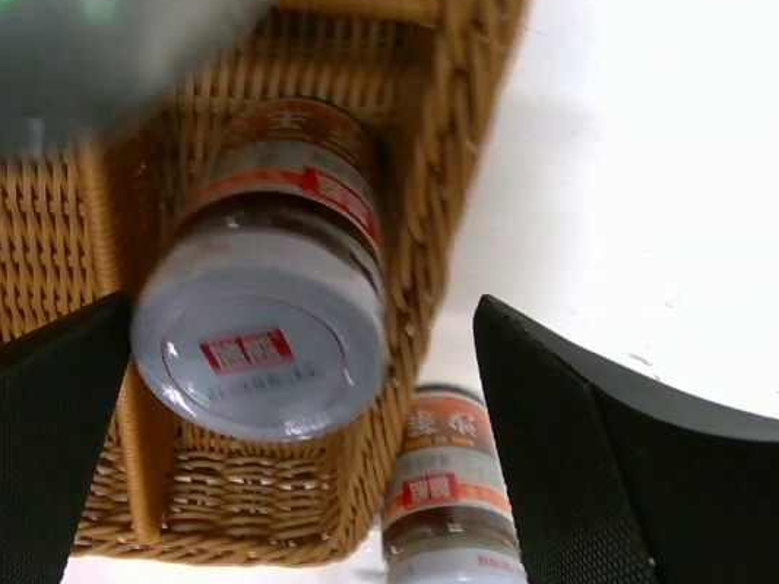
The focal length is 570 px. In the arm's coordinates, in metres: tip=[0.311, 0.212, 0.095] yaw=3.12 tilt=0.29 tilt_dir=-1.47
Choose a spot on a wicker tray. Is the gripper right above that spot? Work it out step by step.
Wicker tray: pixel (418, 5)
Spot straight below the gripper: (302, 308)
Gap right in the picture ≈ 0.026 m
Gap up in the picture ≈ 0.070 m
Picture right, in the arm's axes = (cos(yaw), sin(yaw)) = (cos(3.12), sin(3.12)) = (-1.000, 0.022)
Picture up, in the arm's axes = (-sin(yaw), cos(yaw)) = (-0.022, -1.000)
Move = gap right * picture right + gap up * picture up = 0.026 * (-1.000, 0.022) + 0.070 * (-0.022, -1.000) = (-0.028, -0.069) m
Goal = tip + move = (0.311, 0.212) + (-0.028, -0.069) = (0.283, 0.143) m
Distance to move = sqrt((-0.028)^2 + (-0.069)^2) = 0.074 m
Lined up (within 0.02 m)? 0.074 >= 0.02, so no
